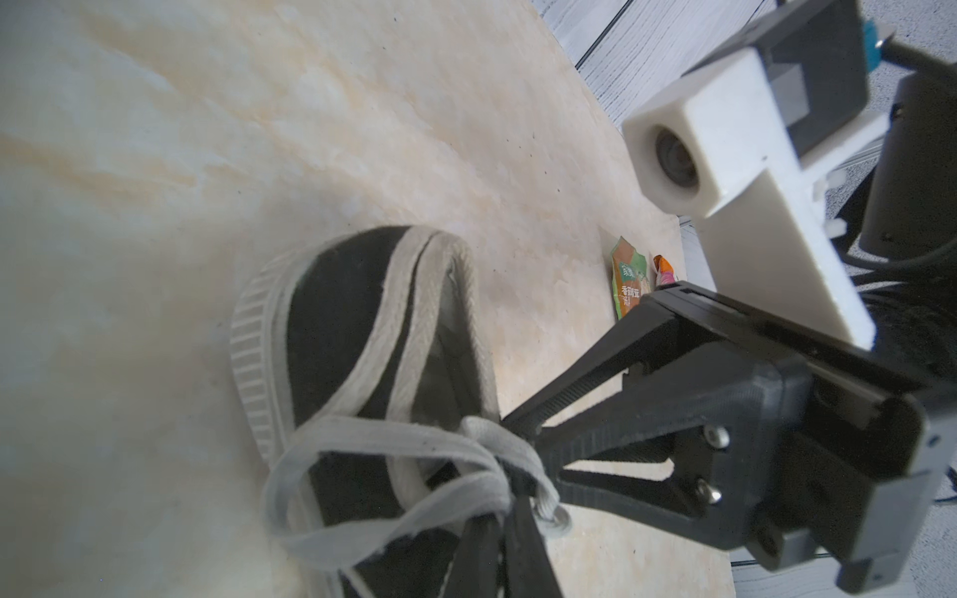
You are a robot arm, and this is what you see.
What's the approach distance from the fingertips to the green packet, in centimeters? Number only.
32.5
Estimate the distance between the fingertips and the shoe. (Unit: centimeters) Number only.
5.1
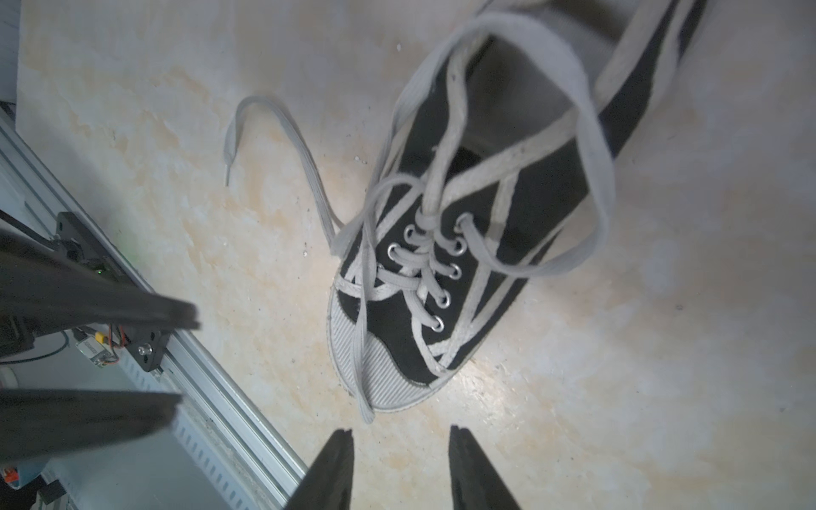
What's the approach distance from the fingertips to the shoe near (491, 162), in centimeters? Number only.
3.5
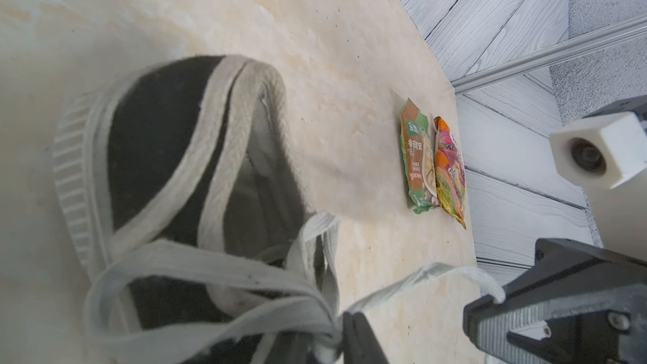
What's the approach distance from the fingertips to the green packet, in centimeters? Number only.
30.9
